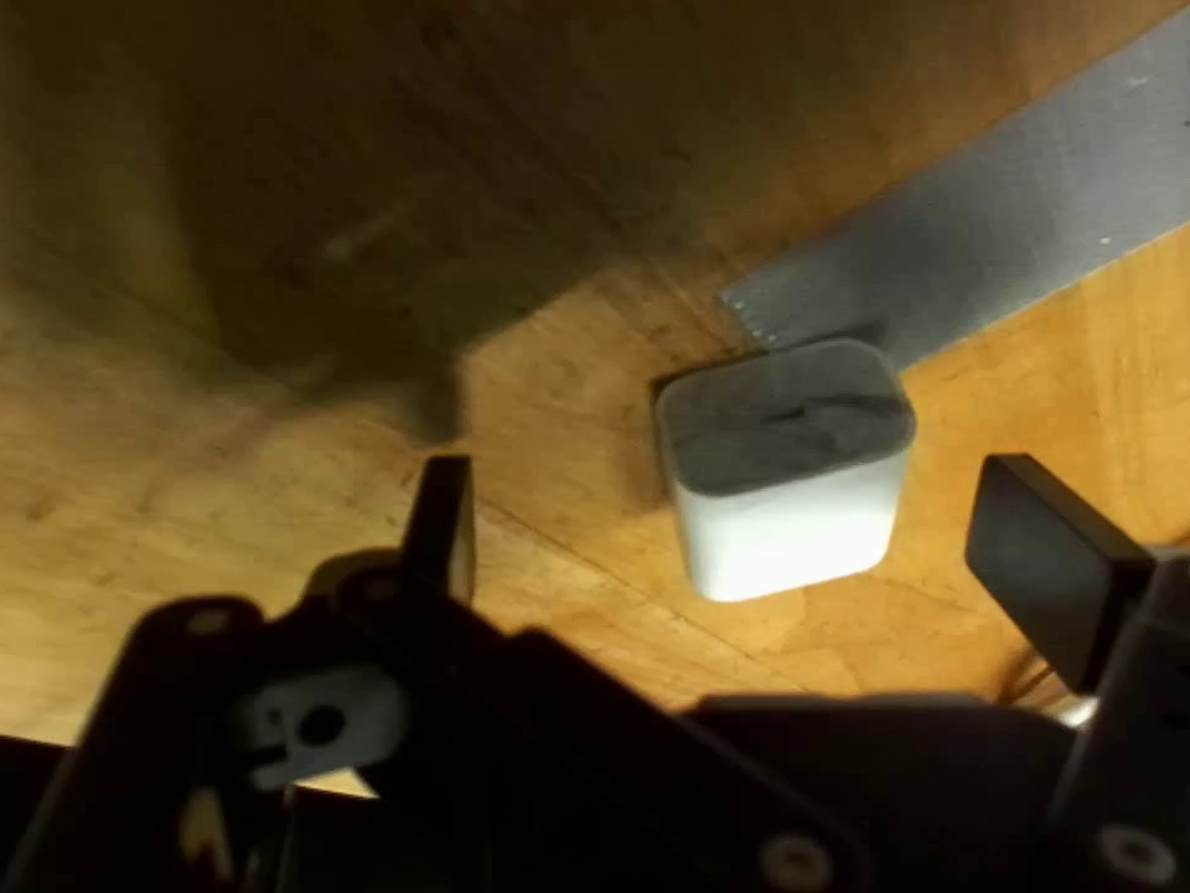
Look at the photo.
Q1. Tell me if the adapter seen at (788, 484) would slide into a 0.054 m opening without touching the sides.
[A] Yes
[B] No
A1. [A] Yes

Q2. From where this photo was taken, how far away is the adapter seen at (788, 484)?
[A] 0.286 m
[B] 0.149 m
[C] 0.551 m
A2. [B] 0.149 m

